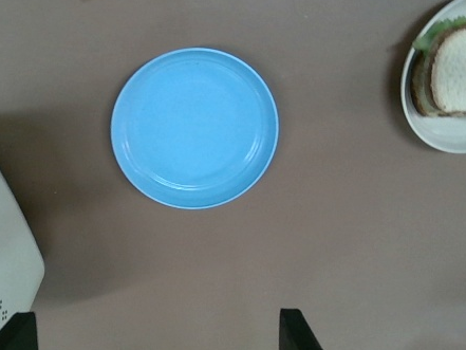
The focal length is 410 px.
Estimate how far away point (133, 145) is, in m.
0.50
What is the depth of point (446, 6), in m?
0.46
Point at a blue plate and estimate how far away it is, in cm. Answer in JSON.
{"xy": [194, 122], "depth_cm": 49.6}
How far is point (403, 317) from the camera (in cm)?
64.4
